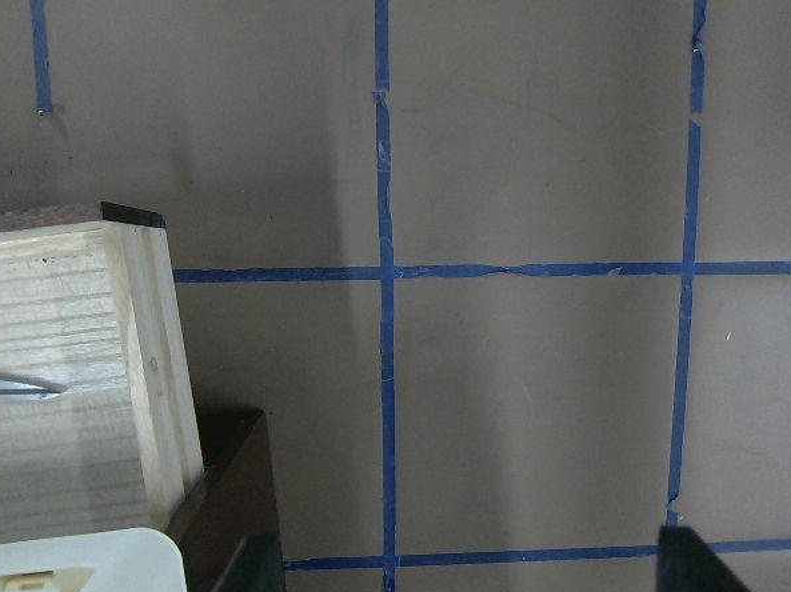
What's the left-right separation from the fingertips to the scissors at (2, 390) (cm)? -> left by 25.2 cm
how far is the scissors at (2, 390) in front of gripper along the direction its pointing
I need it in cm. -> about 19.6 cm
